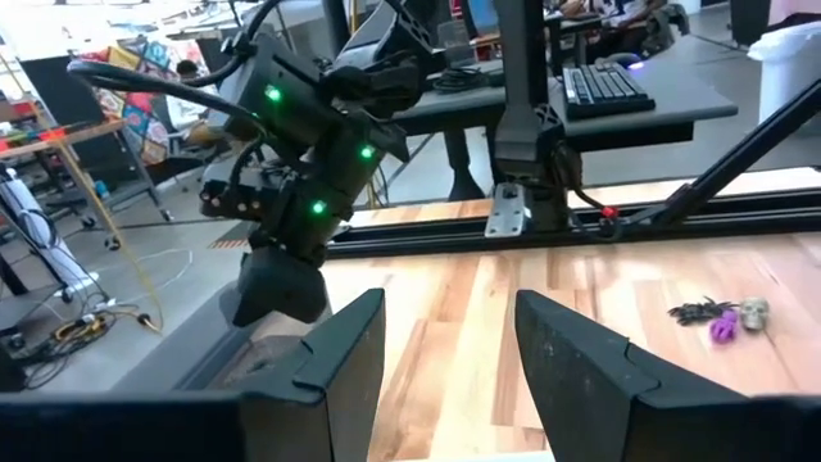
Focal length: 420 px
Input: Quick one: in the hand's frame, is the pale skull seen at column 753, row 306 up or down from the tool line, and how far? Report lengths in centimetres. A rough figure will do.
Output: 13 cm down
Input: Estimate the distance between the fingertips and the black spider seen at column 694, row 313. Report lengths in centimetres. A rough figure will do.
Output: 38 cm
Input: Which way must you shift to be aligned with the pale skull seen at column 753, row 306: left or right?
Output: Right
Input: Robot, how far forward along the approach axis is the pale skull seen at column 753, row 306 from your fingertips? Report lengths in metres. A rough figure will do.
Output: 0.22 m
